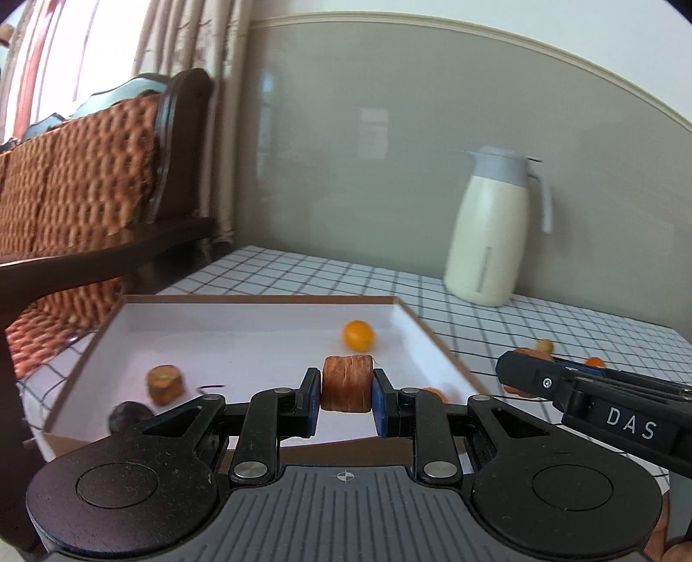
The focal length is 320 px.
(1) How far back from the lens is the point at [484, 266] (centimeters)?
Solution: ~49.4cm.
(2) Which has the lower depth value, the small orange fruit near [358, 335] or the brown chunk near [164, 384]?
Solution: The brown chunk.
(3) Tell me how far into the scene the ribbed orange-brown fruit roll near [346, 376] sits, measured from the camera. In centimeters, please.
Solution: ~13.0cm.
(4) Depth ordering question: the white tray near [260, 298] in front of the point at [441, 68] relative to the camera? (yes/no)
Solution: Yes.
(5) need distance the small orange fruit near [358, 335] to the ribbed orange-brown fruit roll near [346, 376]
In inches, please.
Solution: ~8.2in.
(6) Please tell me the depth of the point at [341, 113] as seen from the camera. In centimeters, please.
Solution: ~58.4cm.
